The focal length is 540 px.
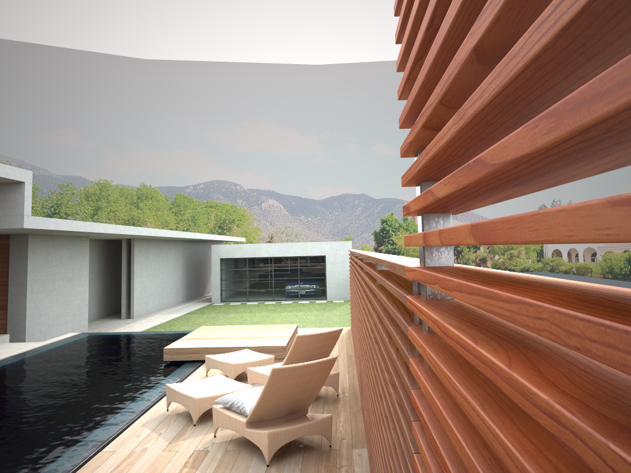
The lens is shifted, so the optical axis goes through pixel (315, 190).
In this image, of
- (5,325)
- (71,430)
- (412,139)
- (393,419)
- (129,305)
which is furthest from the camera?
(129,305)

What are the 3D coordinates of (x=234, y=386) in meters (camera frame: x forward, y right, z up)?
(6.11, -0.91, -2.20)

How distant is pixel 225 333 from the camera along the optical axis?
1026cm

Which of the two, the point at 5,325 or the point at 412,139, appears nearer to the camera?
the point at 412,139

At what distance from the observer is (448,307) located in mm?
1231

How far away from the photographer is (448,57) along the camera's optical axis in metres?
1.00

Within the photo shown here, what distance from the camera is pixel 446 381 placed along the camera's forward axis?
980 millimetres

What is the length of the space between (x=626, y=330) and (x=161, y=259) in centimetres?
2433

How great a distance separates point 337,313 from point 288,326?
9545mm

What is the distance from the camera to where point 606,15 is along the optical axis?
1.36 ft

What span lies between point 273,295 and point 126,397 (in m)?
19.4

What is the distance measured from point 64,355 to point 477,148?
10566mm

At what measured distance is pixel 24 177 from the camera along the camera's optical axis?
35.7 feet

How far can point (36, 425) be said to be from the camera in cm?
580

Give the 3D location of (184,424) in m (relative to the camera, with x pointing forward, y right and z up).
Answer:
(5.70, -1.37, -2.44)

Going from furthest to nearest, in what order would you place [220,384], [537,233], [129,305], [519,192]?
[129,305], [220,384], [519,192], [537,233]

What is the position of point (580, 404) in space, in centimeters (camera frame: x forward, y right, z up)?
(47, 23, -19)

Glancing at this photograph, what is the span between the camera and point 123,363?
29.4ft

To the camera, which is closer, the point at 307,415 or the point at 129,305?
the point at 307,415

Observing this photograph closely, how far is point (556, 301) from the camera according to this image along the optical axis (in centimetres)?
51

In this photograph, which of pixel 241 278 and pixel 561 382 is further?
pixel 241 278

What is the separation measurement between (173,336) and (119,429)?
6.20 meters

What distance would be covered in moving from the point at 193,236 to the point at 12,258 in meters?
10.1
